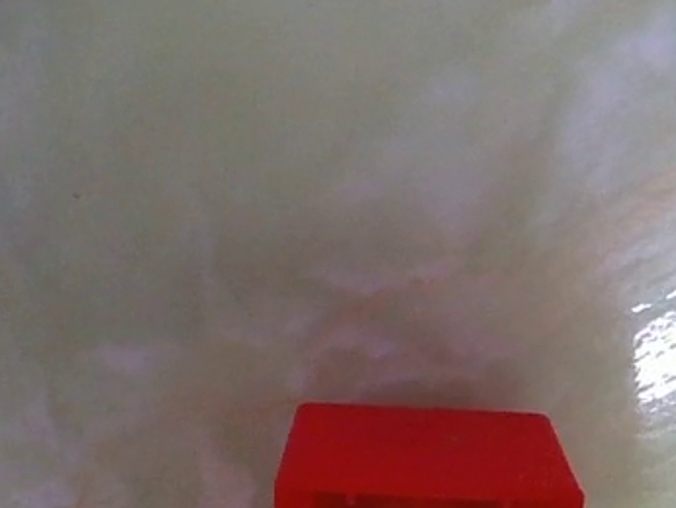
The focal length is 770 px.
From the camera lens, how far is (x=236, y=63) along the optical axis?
0.300 ft

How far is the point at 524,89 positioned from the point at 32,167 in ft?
0.195

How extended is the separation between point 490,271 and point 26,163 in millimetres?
58

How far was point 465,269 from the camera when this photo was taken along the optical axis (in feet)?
0.312

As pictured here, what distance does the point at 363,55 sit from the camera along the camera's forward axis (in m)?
0.090

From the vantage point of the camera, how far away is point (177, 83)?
9.3 cm

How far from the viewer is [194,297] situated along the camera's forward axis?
98mm

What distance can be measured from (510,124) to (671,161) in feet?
0.066

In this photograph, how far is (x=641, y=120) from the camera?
8.9 cm

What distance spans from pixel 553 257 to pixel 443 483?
1.25 inches

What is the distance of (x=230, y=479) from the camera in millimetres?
104

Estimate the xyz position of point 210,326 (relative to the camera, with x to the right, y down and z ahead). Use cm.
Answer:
(-1.6, 0.9, 9.9)

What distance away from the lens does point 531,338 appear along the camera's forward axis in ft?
0.316

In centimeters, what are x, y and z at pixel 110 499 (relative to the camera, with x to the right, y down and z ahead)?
(-3.1, 3.3, 10.6)

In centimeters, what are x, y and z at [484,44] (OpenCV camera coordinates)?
(1.7, -2.4, 8.9)

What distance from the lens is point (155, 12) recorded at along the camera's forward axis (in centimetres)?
9.1

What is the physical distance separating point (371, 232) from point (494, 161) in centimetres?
1.7
